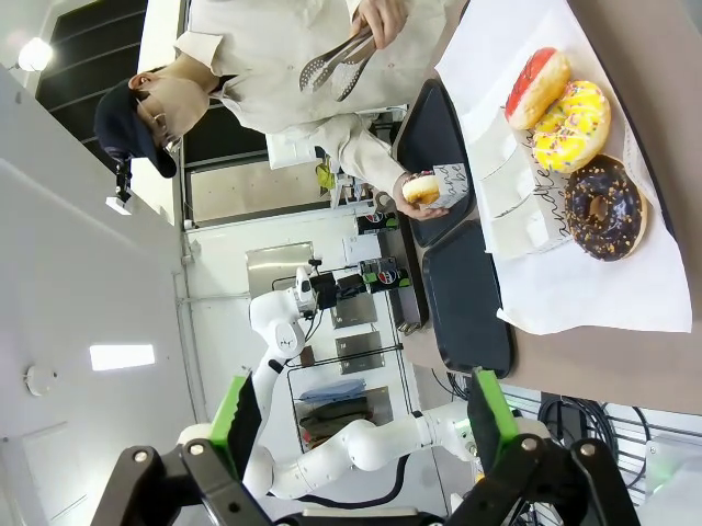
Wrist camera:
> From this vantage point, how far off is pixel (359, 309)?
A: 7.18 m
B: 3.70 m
B
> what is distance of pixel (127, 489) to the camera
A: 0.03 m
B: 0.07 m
B
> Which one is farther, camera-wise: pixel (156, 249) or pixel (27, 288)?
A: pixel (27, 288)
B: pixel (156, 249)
B
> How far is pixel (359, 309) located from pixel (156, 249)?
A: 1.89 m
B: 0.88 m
A
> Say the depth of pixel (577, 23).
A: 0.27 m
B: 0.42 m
A
